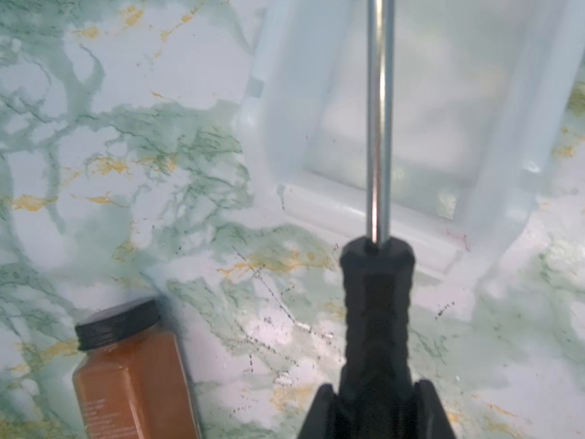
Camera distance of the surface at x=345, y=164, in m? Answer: 0.223 m
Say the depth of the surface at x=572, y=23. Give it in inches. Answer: 4.5 in
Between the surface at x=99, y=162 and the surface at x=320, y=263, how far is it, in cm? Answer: 16.4 cm
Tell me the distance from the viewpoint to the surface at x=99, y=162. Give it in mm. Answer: 278 mm
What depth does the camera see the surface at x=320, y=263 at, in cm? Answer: 23.7 cm
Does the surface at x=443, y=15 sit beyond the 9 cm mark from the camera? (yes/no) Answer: yes
